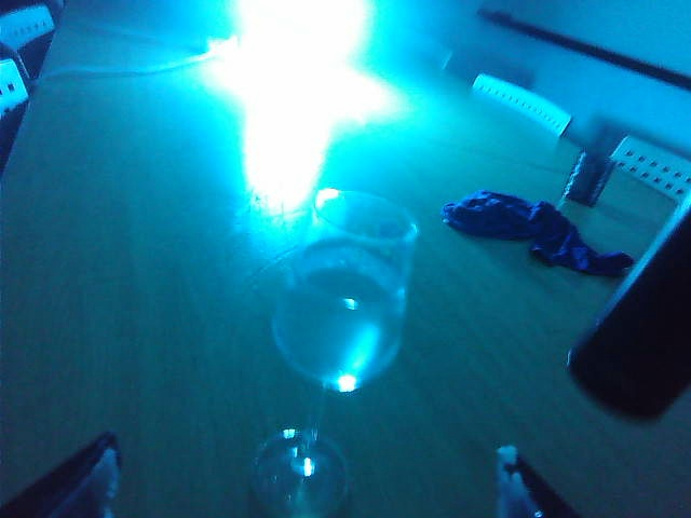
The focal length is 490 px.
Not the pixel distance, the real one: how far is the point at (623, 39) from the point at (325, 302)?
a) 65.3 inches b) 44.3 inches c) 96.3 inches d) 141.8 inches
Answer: c)
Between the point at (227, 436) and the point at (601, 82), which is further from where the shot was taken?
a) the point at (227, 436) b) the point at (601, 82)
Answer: b)
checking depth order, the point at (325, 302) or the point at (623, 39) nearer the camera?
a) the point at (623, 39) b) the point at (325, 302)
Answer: b)
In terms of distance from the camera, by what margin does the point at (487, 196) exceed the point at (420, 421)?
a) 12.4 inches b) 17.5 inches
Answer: b)
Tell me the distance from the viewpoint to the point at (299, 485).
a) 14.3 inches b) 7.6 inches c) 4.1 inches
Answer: a)
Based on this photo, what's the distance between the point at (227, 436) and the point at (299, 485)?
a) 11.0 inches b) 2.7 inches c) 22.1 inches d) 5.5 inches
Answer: b)
